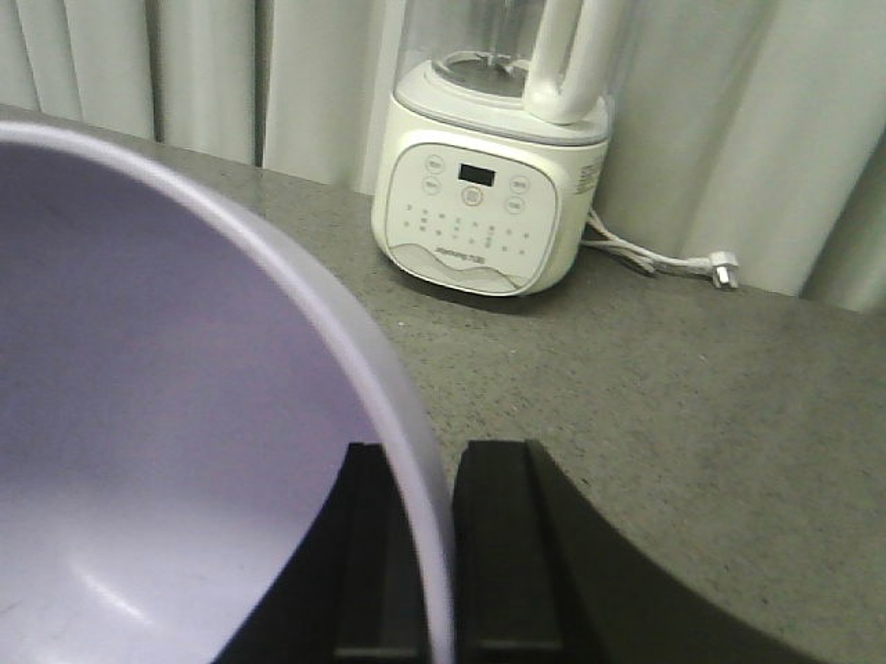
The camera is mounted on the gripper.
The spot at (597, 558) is 288 millimeters above the table.
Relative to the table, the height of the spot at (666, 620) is 293 millimeters.
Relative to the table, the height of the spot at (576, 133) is 173 millimeters.
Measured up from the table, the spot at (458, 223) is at 85 millimeters.
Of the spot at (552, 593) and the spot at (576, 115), the spot at (552, 593) is higher.
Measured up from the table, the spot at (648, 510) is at 0 millimeters.
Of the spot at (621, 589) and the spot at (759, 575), the spot at (621, 589) is higher.
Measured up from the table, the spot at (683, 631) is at 294 millimeters.
